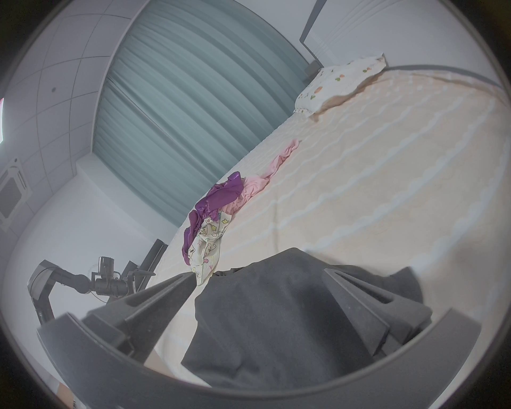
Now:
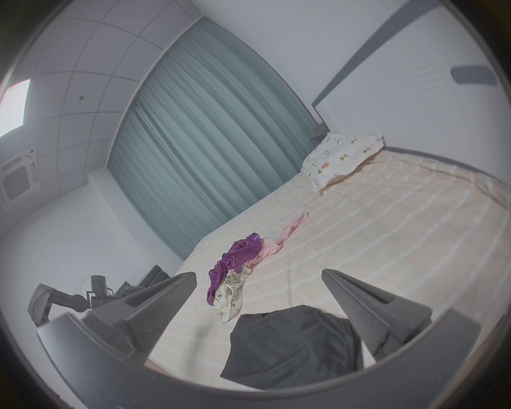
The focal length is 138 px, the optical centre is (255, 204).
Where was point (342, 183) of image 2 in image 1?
[342, 105]
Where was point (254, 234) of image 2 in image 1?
[235, 173]
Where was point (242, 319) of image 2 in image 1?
[213, 278]
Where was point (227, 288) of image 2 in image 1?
[201, 241]
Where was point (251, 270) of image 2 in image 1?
[232, 216]
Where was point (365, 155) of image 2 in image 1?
[365, 75]
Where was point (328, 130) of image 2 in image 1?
[321, 66]
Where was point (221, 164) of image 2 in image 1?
[206, 120]
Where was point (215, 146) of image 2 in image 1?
[196, 101]
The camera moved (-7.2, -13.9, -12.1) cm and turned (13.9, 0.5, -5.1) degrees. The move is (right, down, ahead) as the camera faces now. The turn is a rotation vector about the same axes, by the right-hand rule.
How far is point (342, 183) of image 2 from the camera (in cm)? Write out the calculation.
Match in image 1: (342, 105)
Lens distortion: too large to triangulate
Depth by eye ≈ 59.9 cm
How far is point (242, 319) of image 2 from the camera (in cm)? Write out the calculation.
Match in image 1: (213, 278)
Lens distortion: too large to triangulate
Depth by eye ≈ 34.9 cm
